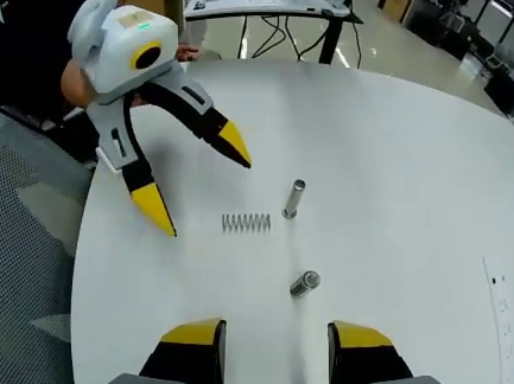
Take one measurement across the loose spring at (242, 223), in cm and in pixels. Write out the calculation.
Physical span: about 5.4 cm
Endpoints: (222, 223), (271, 223)
Span in pixels = 271 - 222 = 49 px
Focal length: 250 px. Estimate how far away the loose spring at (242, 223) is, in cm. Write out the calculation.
Depth = focal length * physical span / span in pixels = 250 * 5.4 / 49 = 27.6 cm
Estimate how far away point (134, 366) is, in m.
0.191
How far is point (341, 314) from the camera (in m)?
0.241
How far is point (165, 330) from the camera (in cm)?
21.4
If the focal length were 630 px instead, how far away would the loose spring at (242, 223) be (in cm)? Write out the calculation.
Depth = focal length * physical span / span in pixels = 630 * 5.4 / 49 = 69.4 cm
